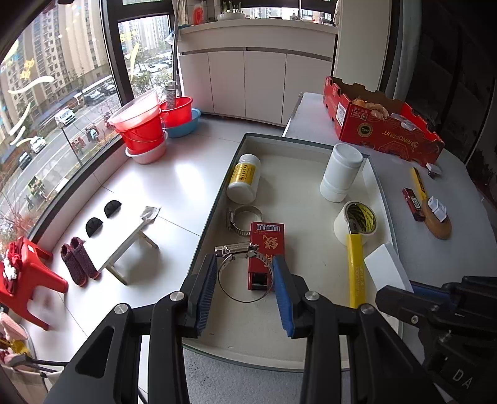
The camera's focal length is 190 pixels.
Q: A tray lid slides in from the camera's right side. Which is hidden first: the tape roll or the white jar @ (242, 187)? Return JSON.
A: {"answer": "the tape roll"}
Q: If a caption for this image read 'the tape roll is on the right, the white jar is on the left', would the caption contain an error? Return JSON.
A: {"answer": "no"}
